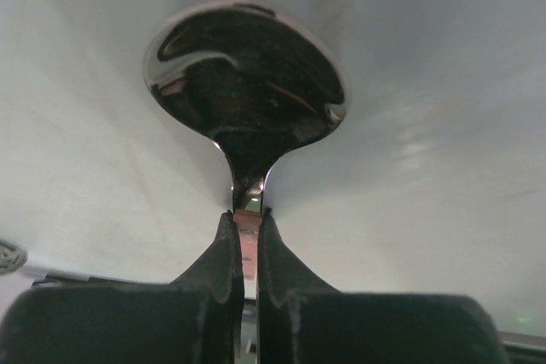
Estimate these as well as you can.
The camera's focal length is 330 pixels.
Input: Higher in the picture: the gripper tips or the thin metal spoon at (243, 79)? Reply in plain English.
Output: In the picture, the thin metal spoon at (243, 79) appears higher than the gripper tips.
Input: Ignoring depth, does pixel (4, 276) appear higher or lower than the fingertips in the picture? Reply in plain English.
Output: Pixel (4, 276) is lower in the picture.
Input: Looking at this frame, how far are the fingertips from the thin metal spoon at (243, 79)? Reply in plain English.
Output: That's about 80 millimeters.
